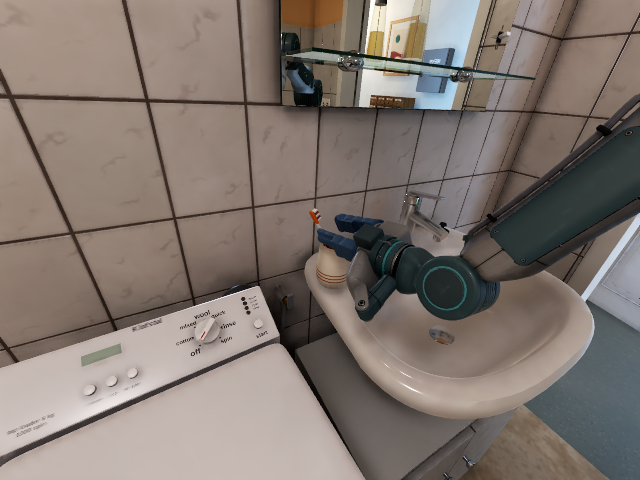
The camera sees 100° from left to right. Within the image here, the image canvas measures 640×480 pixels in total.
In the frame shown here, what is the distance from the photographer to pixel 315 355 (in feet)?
2.57

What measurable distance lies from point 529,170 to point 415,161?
1.705 feet

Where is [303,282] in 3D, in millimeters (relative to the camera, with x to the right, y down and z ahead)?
(-46, 120, 756)

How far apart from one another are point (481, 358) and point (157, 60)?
32.41 inches

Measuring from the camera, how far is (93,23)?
35.1 centimetres

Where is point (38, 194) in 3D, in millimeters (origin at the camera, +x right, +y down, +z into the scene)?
(-421, -68, 402)

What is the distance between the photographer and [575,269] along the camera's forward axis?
2.945ft

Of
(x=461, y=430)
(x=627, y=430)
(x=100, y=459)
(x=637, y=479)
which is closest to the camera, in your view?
(x=100, y=459)

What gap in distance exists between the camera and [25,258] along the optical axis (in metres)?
0.43

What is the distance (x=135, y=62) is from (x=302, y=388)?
547mm

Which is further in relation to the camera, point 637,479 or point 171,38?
point 637,479

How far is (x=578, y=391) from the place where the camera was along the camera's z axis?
132.0cm

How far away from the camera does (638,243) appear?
1654 millimetres

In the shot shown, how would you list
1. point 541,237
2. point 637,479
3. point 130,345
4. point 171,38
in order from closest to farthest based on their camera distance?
point 541,237, point 171,38, point 130,345, point 637,479

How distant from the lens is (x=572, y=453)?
42.72 inches

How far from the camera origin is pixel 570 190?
234mm

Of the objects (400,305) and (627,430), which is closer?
(400,305)

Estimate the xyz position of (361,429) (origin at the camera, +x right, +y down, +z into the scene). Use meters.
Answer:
(0.095, 0.436, 0.618)

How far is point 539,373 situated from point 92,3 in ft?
2.72

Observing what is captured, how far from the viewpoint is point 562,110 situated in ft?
2.78

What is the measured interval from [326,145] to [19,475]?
0.67 m

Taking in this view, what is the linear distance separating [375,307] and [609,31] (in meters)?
1.04
